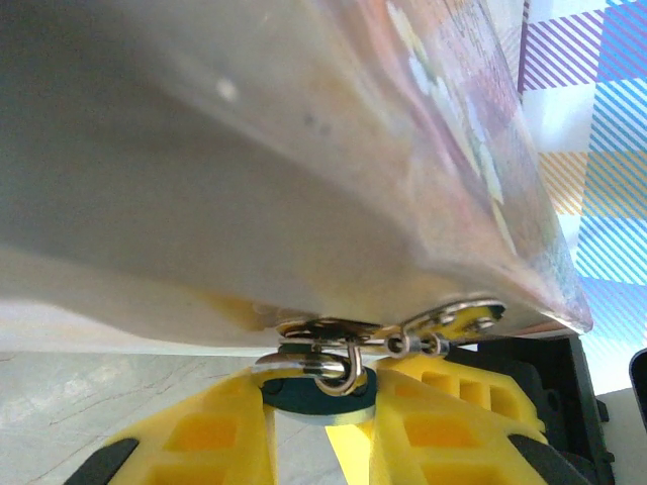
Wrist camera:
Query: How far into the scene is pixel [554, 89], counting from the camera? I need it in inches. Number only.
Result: 21.4
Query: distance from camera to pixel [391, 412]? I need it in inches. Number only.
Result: 2.8
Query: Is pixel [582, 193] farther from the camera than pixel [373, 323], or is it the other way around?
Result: pixel [582, 193]
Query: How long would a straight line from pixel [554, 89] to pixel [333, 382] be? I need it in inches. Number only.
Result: 24.2
